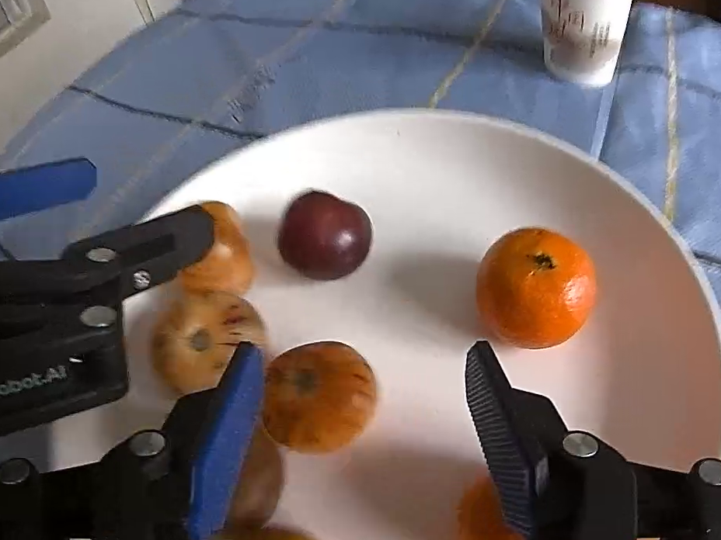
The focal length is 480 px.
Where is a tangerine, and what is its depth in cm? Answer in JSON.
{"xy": [534, 286], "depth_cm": 15.3}
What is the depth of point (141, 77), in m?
0.40
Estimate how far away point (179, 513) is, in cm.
6.1
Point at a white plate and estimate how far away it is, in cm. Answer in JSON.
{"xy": [636, 199], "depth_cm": 17.8}
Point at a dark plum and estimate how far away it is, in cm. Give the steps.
Pixel: (325, 234)
Opposite edges: (280, 219), (367, 256)
Size in pixels = √((367 - 280)² + (256 - 219)²) = 95 px
True size ≈ 3.9 cm
Depth = focal length · true size / size in pixels = 480 · 3.9 / 95 = 19.7 cm
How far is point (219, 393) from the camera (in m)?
0.09
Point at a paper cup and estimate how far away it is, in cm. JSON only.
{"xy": [586, 20], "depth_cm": 25.8}
